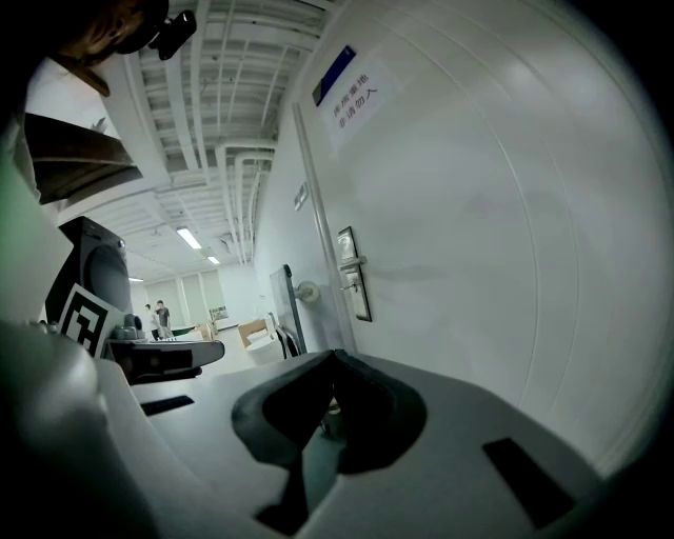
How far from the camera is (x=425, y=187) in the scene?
0.28m

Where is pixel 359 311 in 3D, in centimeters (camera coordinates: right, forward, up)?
(7.9, 54.4, -13.6)

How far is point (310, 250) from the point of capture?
2.818 ft

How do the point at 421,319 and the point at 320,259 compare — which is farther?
the point at 320,259

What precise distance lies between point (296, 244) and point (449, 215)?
3.006 feet

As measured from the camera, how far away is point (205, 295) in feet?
14.89

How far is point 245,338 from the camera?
112.44 inches

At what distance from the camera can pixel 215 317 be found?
456.6cm

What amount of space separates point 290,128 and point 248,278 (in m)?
5.08

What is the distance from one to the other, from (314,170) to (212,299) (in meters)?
5.92

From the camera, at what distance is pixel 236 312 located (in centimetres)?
476.4

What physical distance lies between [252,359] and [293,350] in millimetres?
1757

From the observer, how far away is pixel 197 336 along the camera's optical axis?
3079 millimetres

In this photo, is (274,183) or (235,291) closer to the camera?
(274,183)

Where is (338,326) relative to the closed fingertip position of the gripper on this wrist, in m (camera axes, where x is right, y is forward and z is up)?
(0.015, 0.651, -0.216)

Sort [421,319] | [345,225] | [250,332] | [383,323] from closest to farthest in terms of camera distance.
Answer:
[421,319], [383,323], [345,225], [250,332]

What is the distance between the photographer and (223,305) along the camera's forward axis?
469.3 centimetres

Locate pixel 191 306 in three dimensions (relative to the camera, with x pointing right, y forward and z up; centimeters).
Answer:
(-490.3, 418.2, -116.7)

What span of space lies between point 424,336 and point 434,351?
44mm

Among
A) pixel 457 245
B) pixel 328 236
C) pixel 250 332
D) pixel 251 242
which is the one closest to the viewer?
pixel 457 245

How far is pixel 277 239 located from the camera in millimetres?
1441

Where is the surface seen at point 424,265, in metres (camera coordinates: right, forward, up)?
(0.195, 0.326, 0.014)

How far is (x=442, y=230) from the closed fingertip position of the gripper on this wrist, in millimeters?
307

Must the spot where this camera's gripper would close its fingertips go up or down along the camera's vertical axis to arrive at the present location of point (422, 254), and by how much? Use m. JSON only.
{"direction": "up", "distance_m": 0.093}

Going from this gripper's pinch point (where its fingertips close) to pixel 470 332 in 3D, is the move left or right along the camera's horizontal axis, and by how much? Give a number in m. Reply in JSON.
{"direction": "right", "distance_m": 0.278}

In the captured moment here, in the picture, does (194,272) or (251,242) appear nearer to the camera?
(251,242)

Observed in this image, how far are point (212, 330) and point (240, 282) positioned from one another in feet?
5.87
